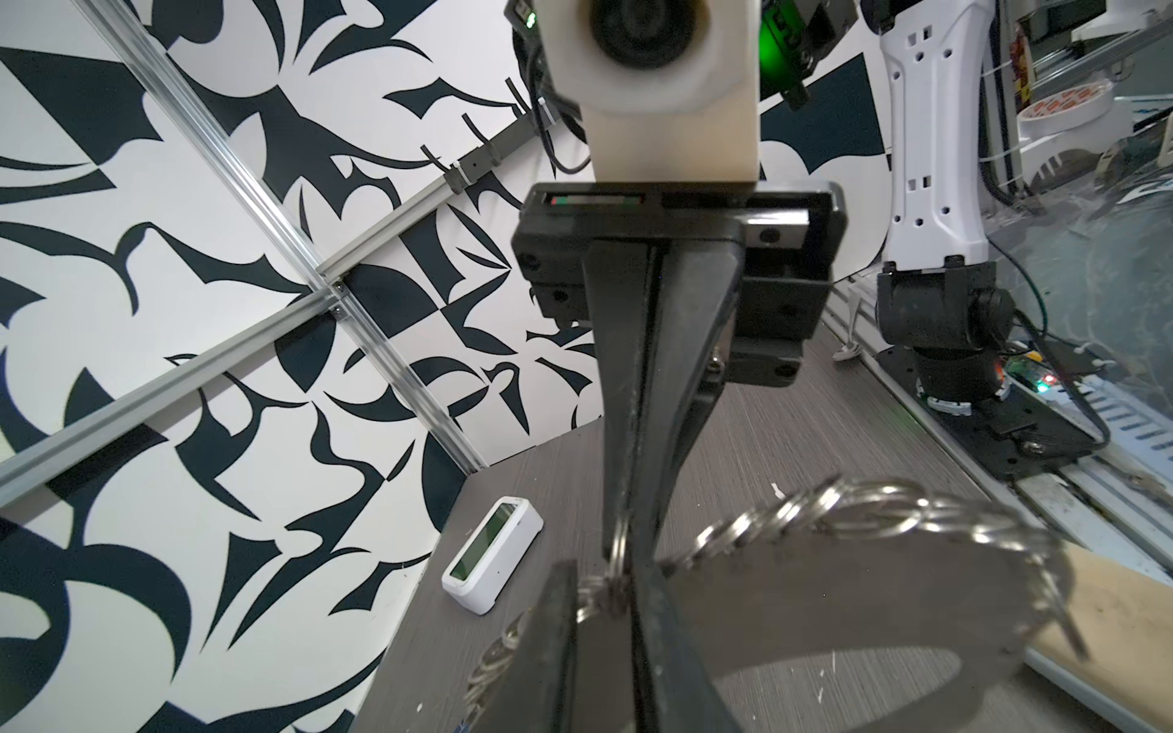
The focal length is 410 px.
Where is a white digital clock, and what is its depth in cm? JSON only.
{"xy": [474, 578], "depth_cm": 50.7}
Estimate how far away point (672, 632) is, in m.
0.07
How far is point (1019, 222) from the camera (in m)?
0.57
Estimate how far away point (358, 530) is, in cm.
62.9
